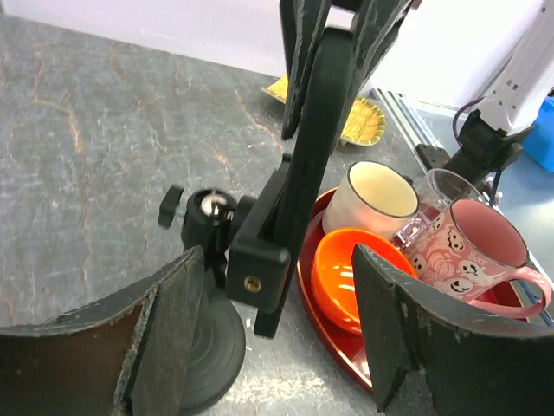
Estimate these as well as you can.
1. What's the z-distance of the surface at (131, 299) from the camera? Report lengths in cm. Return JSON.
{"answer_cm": 8.6}
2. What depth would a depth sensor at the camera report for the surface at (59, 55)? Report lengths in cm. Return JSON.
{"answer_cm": 49.4}
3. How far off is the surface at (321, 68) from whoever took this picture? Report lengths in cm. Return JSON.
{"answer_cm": 10.5}
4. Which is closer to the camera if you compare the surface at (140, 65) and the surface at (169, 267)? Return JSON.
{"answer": "surface at (169, 267)"}
